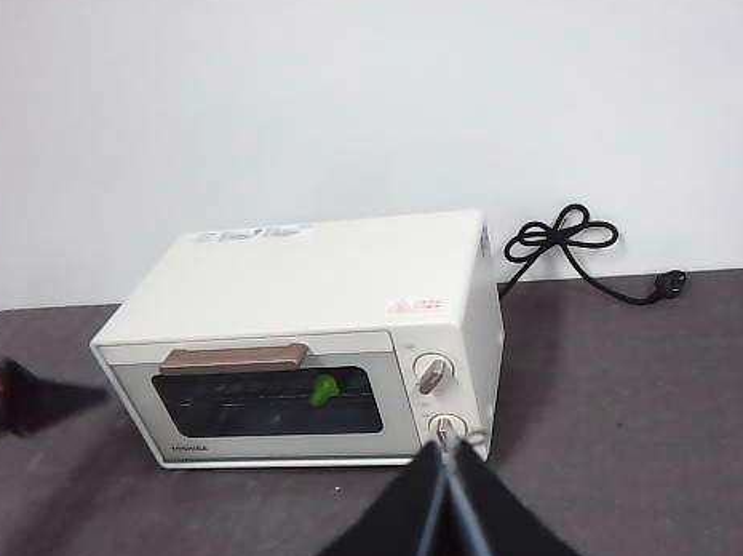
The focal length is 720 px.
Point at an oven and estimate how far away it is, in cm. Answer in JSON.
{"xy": [310, 344], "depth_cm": 65.1}
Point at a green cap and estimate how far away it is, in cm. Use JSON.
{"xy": [325, 390], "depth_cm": 68.3}
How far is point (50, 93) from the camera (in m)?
0.95
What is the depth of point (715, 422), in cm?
75.8
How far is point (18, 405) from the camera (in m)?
0.53
